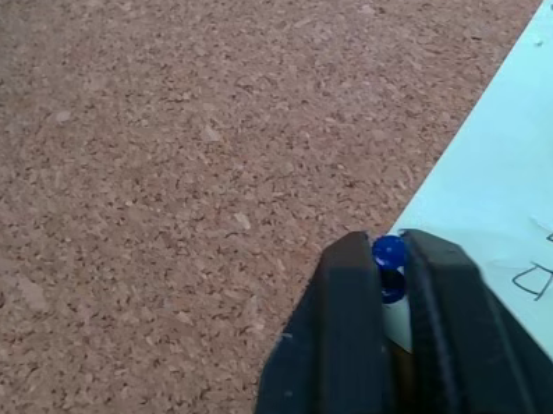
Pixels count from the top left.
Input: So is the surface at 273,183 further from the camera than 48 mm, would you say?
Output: Yep.
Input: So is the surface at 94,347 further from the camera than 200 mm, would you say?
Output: Nope.
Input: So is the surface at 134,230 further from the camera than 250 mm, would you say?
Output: Nope.
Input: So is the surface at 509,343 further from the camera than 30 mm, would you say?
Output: Yep.
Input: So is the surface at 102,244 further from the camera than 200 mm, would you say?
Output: Nope.
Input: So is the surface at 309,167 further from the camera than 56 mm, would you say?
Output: Yep.
